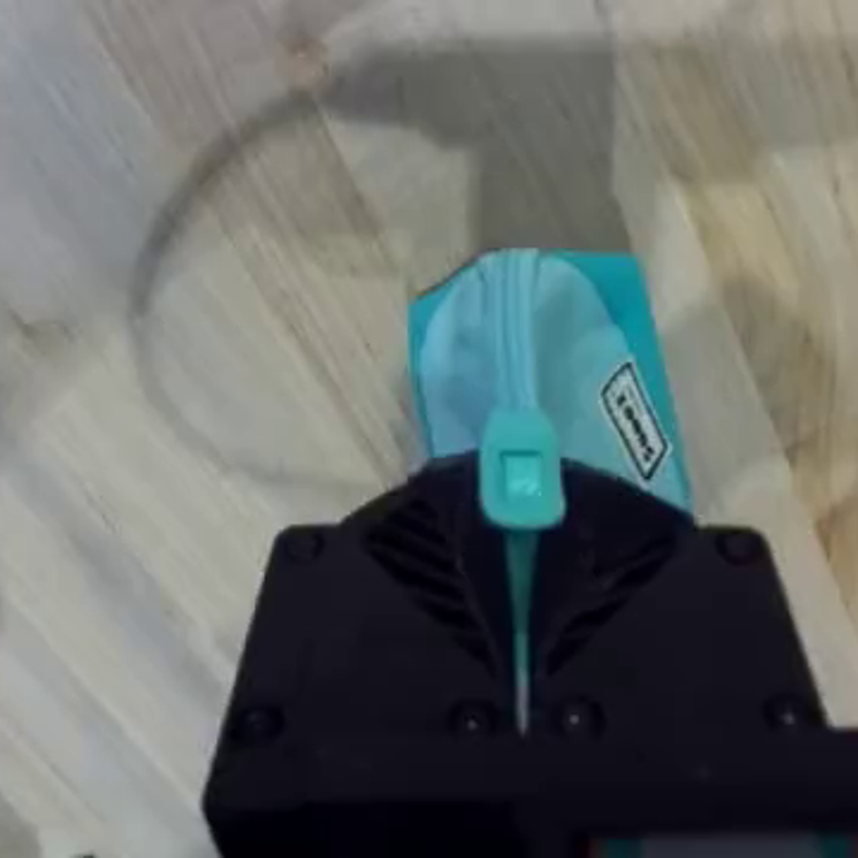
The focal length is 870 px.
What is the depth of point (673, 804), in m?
0.11
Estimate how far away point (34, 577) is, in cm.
32.0
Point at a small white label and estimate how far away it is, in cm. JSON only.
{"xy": [628, 406], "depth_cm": 22.3}
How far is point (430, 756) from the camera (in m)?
0.11
